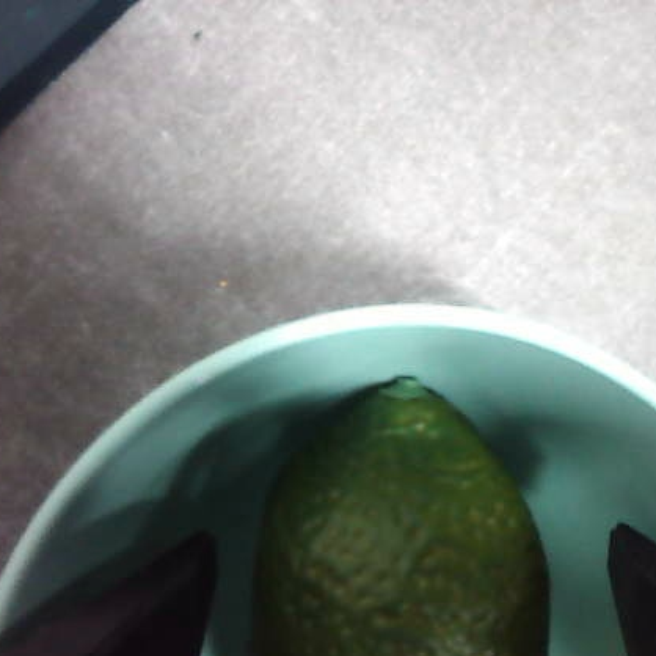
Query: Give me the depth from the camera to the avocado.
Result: ~100 mm
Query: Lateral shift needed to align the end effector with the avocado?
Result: left 3 mm
